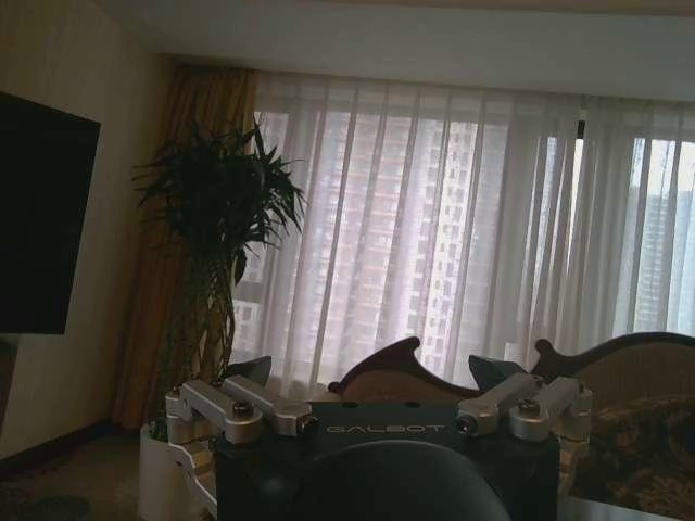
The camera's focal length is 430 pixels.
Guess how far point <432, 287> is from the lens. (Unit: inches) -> 98.9 inches
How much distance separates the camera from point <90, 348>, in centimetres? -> 237.5 centimetres
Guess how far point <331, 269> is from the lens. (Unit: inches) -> 102.4 inches
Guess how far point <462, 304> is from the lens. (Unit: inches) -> 97.7 inches
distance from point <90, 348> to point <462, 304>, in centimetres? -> 211.3 centimetres
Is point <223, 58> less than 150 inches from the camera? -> yes
